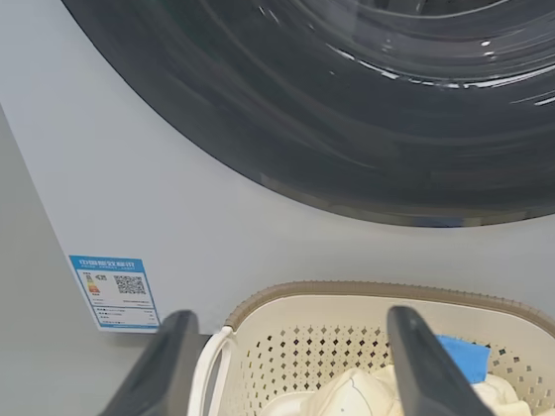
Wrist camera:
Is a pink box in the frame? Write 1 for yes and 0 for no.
0

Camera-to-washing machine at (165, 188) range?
34.4 cm

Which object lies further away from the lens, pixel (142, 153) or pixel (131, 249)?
pixel (131, 249)

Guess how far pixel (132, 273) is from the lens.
41.0 cm

